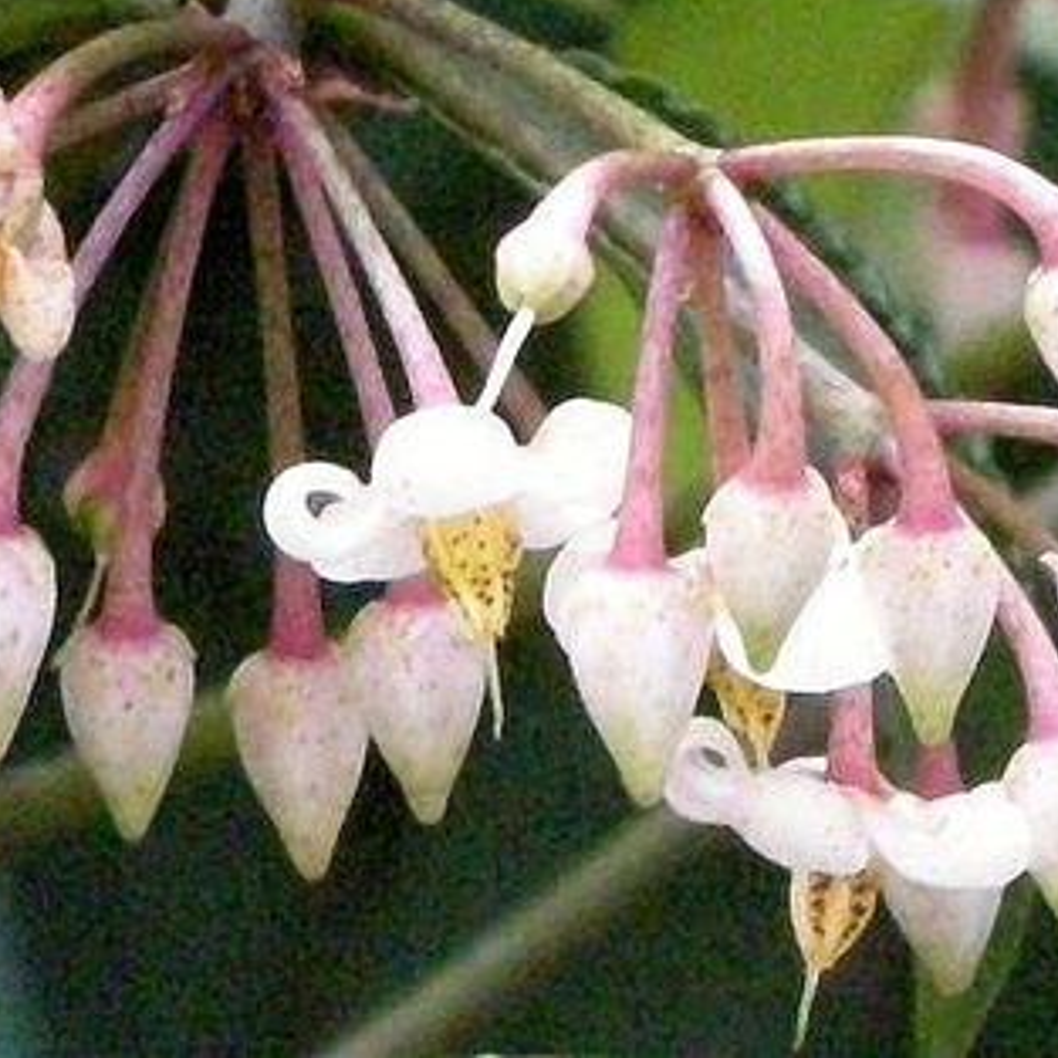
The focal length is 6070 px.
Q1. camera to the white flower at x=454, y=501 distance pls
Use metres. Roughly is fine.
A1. The camera sees the white flower at x=454, y=501 at a depth of 0.17 metres.

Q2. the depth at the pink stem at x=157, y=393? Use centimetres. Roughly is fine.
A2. The camera is separated from the pink stem at x=157, y=393 by 17 centimetres.

